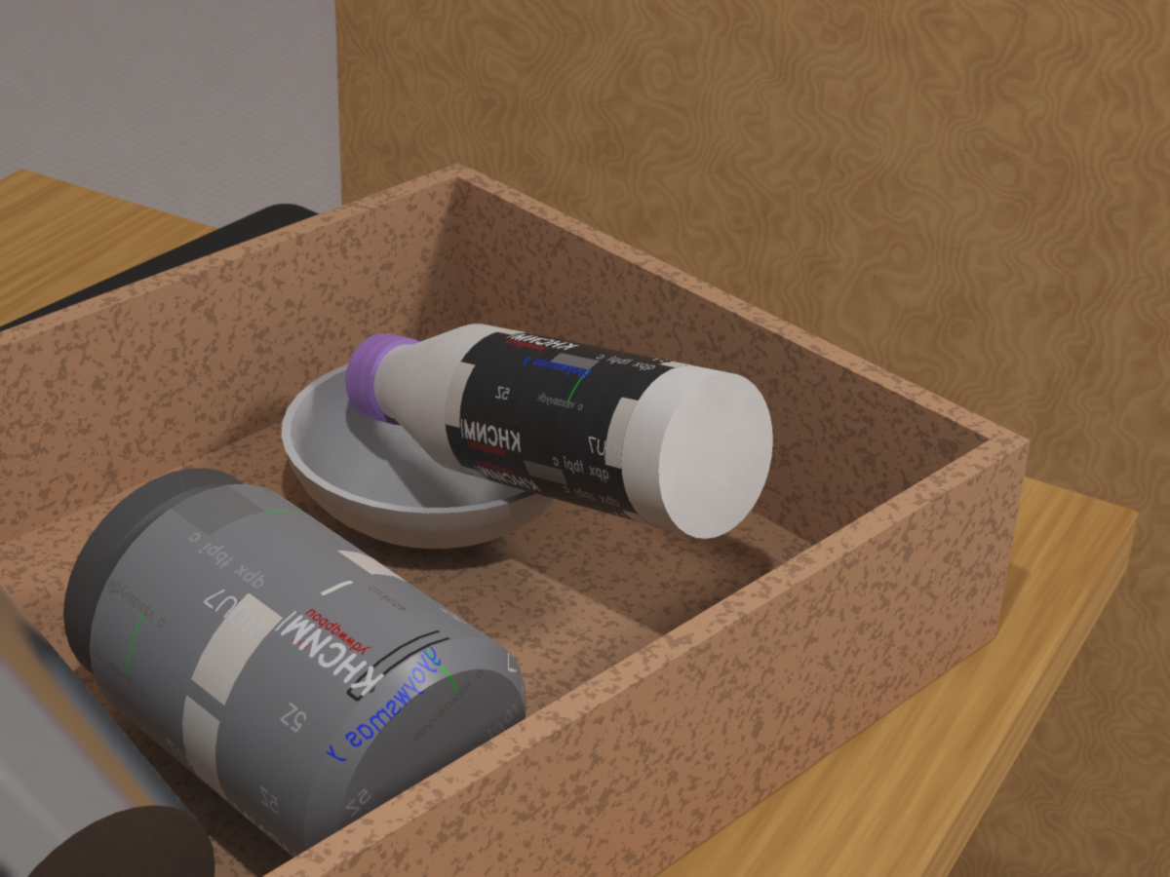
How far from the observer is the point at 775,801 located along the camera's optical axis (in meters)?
0.603

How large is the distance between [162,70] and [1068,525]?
2.333 meters

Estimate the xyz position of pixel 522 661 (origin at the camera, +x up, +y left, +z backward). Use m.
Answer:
(-0.069, 0.020, -0.647)

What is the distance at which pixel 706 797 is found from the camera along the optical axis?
57.7 cm

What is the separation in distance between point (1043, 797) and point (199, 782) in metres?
0.676

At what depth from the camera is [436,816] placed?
0.488 meters

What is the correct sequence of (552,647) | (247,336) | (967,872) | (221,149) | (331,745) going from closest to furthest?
(331,745)
(552,647)
(247,336)
(967,872)
(221,149)

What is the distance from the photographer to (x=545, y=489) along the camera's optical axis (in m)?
0.640

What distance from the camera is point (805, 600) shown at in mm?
572

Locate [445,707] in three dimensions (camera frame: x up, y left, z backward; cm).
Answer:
(-6.9, 3.6, -53.3)

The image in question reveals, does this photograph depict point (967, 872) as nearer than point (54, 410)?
No

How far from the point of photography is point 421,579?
0.681 meters

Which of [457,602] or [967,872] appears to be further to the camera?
[967,872]

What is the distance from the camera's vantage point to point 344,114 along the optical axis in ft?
3.862

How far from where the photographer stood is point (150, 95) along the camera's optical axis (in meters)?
2.797

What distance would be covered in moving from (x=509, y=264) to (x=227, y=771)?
0.281m

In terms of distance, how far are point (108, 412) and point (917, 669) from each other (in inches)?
11.06
